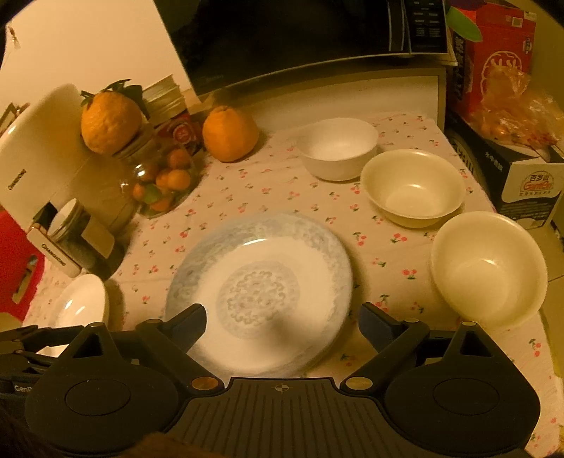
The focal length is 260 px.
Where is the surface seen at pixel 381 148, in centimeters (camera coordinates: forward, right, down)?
(35.7, 14.7, -14.3)

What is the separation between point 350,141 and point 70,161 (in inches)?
16.76

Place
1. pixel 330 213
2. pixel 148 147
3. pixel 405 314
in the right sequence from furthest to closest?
1. pixel 148 147
2. pixel 330 213
3. pixel 405 314

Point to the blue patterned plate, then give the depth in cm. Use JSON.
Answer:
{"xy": [261, 282], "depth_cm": 24.8}

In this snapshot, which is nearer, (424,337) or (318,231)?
(424,337)

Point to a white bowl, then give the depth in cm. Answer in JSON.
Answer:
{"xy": [338, 146], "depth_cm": 36.0}

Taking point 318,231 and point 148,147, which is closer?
point 318,231

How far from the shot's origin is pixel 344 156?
1.192 feet

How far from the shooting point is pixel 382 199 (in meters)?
0.284

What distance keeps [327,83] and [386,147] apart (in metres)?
0.167

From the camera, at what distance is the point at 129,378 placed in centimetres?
5.1

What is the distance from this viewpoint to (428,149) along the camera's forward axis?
1.066 feet

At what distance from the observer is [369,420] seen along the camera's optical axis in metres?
0.043

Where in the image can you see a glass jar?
(159,176)

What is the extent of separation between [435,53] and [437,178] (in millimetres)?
251

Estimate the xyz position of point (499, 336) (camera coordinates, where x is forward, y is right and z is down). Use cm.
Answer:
(15.9, 18.7, 8.0)

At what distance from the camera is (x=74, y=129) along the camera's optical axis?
290 millimetres

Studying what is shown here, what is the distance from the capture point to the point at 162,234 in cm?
35.7

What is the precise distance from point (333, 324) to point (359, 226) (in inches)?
4.93

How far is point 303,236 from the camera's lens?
0.257 meters
